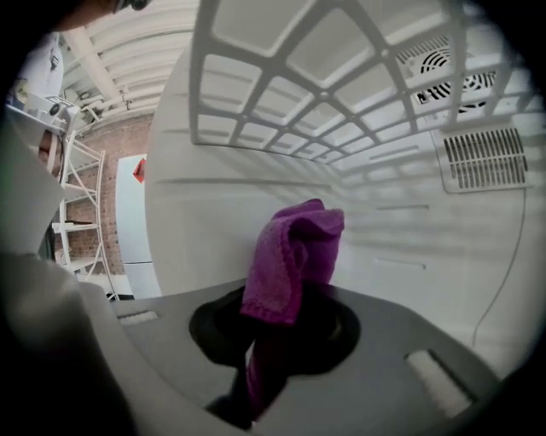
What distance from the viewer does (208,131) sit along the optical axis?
81mm

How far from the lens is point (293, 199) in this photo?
0.122 m

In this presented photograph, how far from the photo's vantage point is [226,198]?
0.091 m

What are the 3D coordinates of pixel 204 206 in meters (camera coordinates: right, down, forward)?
(-0.050, -0.006, 0.083)

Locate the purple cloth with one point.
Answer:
(294, 247)

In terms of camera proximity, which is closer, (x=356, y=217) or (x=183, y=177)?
(x=183, y=177)

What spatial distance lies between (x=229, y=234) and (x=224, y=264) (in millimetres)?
23

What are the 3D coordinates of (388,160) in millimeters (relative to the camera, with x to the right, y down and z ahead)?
(122, -59, 106)

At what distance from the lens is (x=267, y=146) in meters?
0.102

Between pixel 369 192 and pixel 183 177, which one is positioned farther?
pixel 369 192

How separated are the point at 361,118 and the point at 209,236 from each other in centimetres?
13.2

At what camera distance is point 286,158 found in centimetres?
11.9

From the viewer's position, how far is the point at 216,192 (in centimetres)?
8.7

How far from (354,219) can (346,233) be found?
0.022m

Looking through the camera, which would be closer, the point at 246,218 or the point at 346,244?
the point at 246,218

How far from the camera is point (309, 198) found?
0.436ft

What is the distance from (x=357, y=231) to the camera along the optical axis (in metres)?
0.146

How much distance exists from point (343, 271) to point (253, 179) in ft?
0.534
